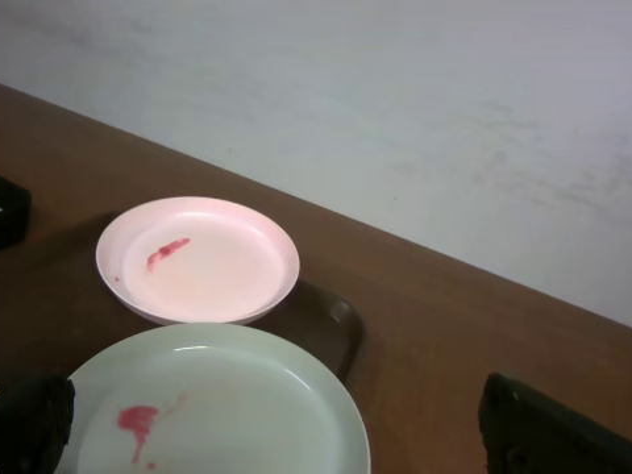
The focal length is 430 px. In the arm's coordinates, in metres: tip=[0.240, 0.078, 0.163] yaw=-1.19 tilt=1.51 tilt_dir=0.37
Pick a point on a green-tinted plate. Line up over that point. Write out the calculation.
Green-tinted plate: at (212, 394)
Where the gripper would land: below the picture
Gap right in the picture ≈ -0.007 m
Gap up in the picture ≈ 0.145 m
Picture right, in the arm's axes = (cos(yaw), sin(yaw)) = (cos(-1.19), sin(-1.19)) = (0.372, -0.928)
Picture up, in the arm's axes = (-sin(yaw), cos(yaw)) = (0.928, 0.372)
Move = gap right · picture right + gap up · picture up = -0.007 · (0.372, -0.928) + 0.145 · (0.928, 0.372) = (0.132, 0.060) m
Goal = tip + move = (0.240, 0.078) + (0.132, 0.060) = (0.372, 0.138) m
Distance to move = √(0.132² + 0.060²) = 0.145 m
Lined up before moving (within 0.02 m)? 0.145 ≥ 0.02, so no
